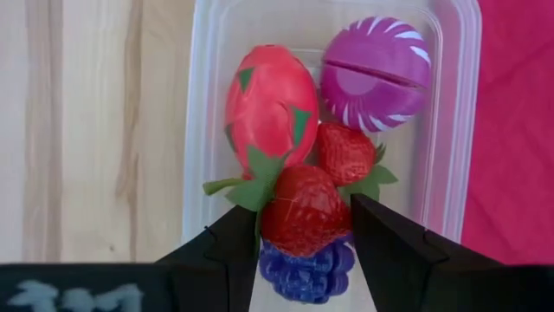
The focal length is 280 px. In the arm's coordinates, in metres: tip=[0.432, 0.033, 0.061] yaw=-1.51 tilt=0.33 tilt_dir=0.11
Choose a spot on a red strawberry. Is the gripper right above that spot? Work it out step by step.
Red strawberry: pixel (306, 220)
Spot straight below the gripper: (305, 205)
Gap right in the picture ≈ -0.001 m
Gap up in the picture ≈ -0.001 m
Picture right, in the arm's axes = (cos(yaw), sin(yaw)) = (cos(-1.51), sin(-1.51)) = (0.061, -0.998)
Picture up, in the arm's axes = (-sin(yaw), cos(yaw)) = (0.998, 0.061)
Move = gap right · picture right + gap up · picture up = -0.001 · (0.061, -0.998) + (-0.001) · (0.998, 0.061) = (-0.001, 0.001) m
Target = tip + move = (0.432, 0.033) + (-0.001, 0.001) = (0.431, 0.034) m
Length of the move = √((-0.001)² + 0.001²) = 0.001 m
Lined up (within 0.02 m)? 0.001 < 0.02, so yes
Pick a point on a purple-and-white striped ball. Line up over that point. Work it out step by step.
Purple-and-white striped ball: pixel (376, 72)
Spot straight below the gripper: (305, 205)
Gap right in the picture ≈ 0.034 m
Gap up in the picture ≈ 0.057 m
Picture right, in the arm's axes = (cos(yaw), sin(yaw)) = (cos(-1.51), sin(-1.51)) = (0.061, -0.998)
Picture up, in the arm's axes = (-sin(yaw), cos(yaw)) = (0.998, 0.061)
Move = gap right · picture right + gap up · picture up = 0.034 · (0.061, -0.998) + 0.057 · (0.998, 0.061) = (0.059, -0.030) m
Target = tip + move = (0.432, 0.033) + (0.059, -0.030) = (0.491, 0.003) m
Length of the move = √(0.059² + (-0.030)²) = 0.066 m
Lined up before moving (within 0.02 m)? 0.066 ≥ 0.02, so no
